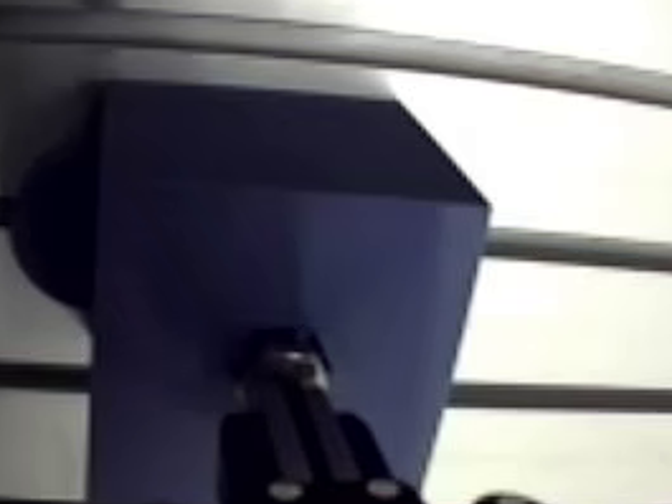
What distance separates point 97,396 from the camera, in cm? Number only.
Answer: 18.4
distance from point 183,497 to point 145,13, in cm? Number only.
Answer: 11.6
Point 564,467 is how far from the camera, in cm? Number only.
Answer: 31.2
Tell me whether point 632,13 is closer to the camera than point 366,302. Reply YES or NO.
Answer: NO.
Okay, point 183,497 versus point 145,13: which one's closer to the camera?
Answer: point 183,497
What's the spatial distance between point 366,302 and point 178,18, in cm? Number only.
Answer: 9.1
